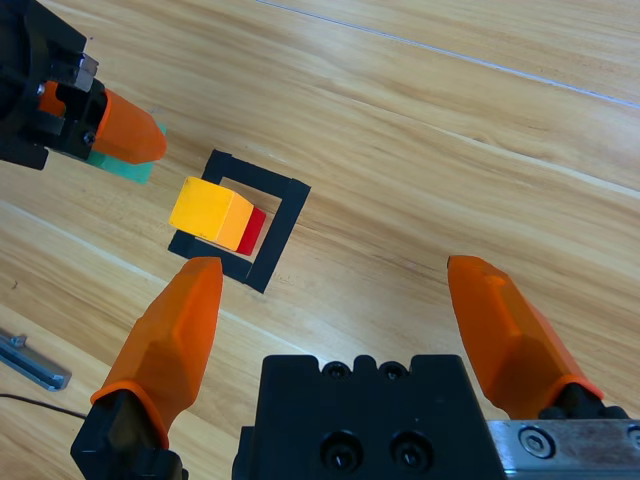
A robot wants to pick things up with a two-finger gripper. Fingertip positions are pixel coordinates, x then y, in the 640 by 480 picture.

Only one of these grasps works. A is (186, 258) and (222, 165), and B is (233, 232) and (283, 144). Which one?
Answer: A

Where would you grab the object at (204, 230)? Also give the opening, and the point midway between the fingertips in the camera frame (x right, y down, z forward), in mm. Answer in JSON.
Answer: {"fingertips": [[168, 235], [273, 200]], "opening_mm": 88, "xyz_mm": [-77, -23, 301]}

